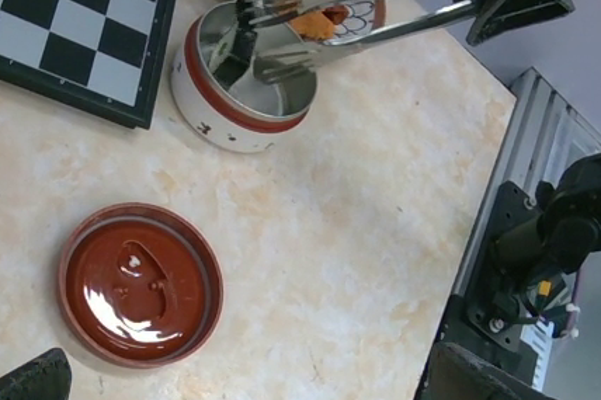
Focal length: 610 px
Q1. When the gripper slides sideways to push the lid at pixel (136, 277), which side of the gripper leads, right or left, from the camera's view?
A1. left

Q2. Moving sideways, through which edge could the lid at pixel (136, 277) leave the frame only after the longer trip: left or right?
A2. right

